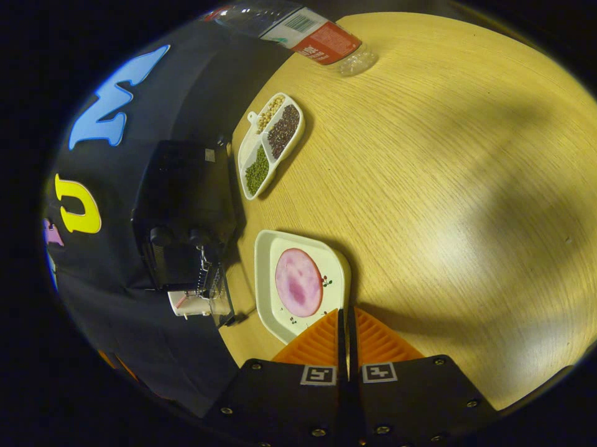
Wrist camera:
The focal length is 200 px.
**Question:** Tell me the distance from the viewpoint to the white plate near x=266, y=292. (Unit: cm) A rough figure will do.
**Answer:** Close to 25 cm.

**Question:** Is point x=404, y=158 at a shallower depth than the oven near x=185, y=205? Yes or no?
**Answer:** Yes

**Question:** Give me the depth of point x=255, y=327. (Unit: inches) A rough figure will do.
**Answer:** The camera is 12 in from point x=255, y=327.

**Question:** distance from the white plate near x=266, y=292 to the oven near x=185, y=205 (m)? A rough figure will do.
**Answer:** Best guess: 0.20 m.

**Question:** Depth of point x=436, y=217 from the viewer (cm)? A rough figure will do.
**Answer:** I'd estimate 10 cm.

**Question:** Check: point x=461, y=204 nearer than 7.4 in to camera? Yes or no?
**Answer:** Yes

